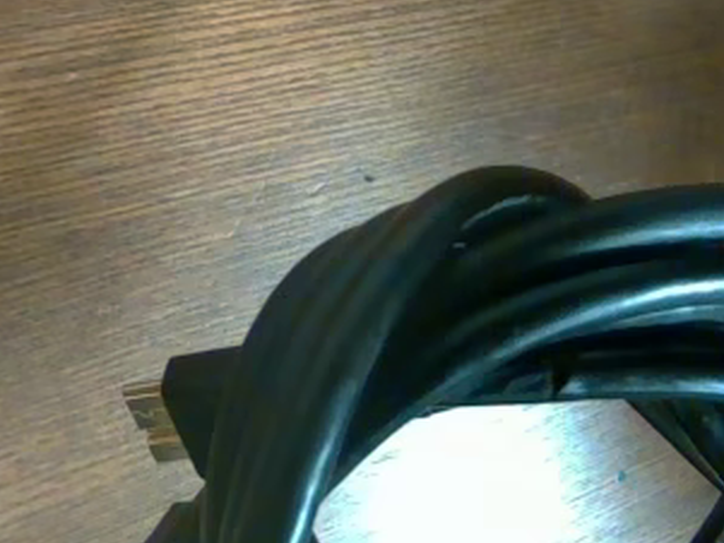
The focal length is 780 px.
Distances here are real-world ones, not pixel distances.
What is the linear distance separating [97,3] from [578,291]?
140mm

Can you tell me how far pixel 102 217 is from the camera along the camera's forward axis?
0.615ft

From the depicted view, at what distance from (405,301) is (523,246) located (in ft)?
0.054

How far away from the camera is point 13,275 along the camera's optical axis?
179mm

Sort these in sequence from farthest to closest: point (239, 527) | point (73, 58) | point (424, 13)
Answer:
1. point (424, 13)
2. point (73, 58)
3. point (239, 527)

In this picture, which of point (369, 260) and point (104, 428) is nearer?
point (369, 260)

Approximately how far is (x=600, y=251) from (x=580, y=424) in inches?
7.45

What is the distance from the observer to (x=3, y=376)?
18.2 centimetres

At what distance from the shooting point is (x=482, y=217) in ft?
0.305

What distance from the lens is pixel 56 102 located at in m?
0.179

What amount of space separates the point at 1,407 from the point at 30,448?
0.043 ft

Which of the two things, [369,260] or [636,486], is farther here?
[636,486]

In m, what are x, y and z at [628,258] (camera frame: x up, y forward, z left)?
(0.002, 0.094, -0.030)

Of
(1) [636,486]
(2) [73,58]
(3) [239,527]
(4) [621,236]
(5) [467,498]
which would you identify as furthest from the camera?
(1) [636,486]

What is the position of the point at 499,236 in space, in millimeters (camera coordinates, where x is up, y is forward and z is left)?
(4, 92, -15)

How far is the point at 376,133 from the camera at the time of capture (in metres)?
0.219

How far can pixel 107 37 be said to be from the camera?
0.182 meters

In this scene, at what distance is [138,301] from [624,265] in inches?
5.23

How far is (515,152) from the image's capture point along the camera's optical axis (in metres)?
0.241

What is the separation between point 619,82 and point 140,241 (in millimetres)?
157

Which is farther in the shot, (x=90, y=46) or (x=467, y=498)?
(x=467, y=498)

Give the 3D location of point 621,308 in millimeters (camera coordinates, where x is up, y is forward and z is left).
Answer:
(-4, 93, -29)

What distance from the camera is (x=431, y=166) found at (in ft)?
0.750
